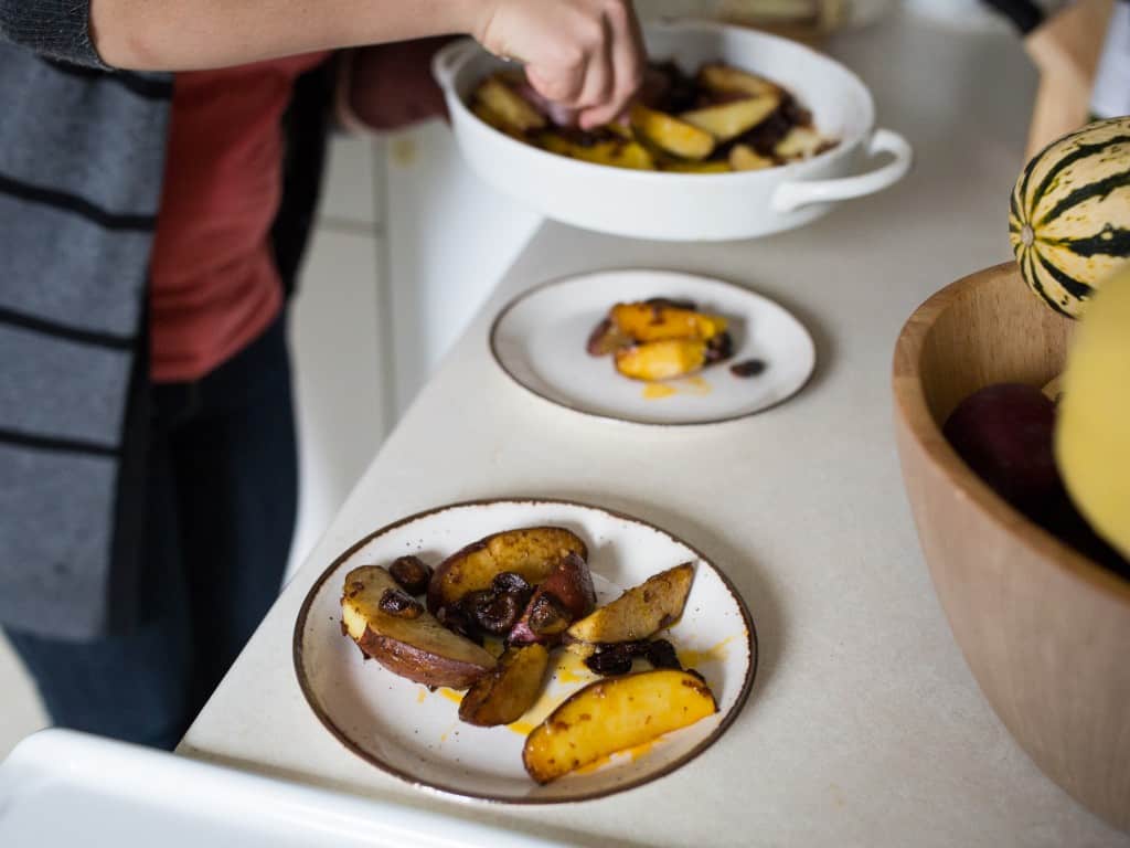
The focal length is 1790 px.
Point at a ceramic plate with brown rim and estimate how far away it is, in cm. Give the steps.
Location: (498, 751)
Edges: (300, 684), (755, 636)
Span in pixels = √((755 − 300)² + (684 − 636)²) = 458 px
True span ≈ 22.0 cm
Depth = focal length × true span ÷ span in pixels = 1790 × 22.0 ÷ 458 = 86.0 cm
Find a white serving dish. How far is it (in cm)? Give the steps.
Location: (691, 190)
Edges: (460, 149), (907, 146)
Span in pixels = √((907 − 460)² + (149 − 146)²) = 447 px
True span ≈ 28.7 cm
Depth = focal length × true span ÷ span in pixels = 1790 × 28.7 ÷ 447 = 114.9 cm
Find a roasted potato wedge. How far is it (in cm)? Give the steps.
Location: (615, 720)
Edges: (522, 756), (705, 685)
Span in pixels = √((705 − 522)² + (756 − 685)²) = 196 px
True span ≈ 9.1 cm
Depth = focal length × true span ÷ span in pixels = 1790 × 9.1 ÷ 196 = 83.1 cm
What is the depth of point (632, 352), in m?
1.121
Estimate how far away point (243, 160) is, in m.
1.392
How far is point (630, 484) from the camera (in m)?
1.018
